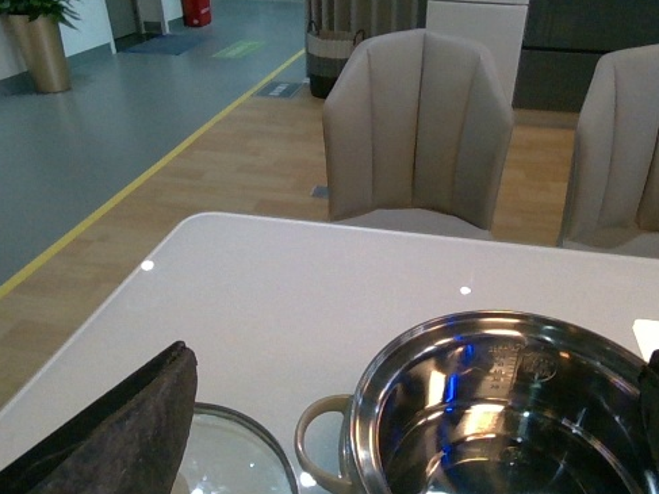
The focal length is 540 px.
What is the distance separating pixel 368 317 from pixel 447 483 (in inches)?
10.78

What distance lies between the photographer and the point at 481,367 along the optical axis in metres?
0.425

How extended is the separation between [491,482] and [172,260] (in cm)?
53.4

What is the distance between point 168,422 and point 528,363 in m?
0.386

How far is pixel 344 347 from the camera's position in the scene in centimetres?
61.8

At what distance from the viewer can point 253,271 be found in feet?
2.476

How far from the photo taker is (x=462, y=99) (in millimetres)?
1342

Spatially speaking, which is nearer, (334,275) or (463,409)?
(463,409)

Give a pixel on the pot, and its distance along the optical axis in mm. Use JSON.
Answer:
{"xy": [516, 447], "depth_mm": 424}

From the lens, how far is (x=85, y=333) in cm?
65.0

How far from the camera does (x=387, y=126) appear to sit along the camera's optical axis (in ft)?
4.655

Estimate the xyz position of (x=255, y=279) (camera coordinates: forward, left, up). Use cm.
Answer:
(73.9, 10.0, -4.4)

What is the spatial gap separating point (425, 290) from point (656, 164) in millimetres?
941

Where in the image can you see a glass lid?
(238, 487)

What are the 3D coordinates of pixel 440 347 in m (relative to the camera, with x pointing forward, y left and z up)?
(0.414, -0.086, -0.078)

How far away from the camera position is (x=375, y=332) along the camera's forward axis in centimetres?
64.0

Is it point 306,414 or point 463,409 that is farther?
point 463,409

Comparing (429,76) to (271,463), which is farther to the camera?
(429,76)

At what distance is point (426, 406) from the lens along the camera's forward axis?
0.417m
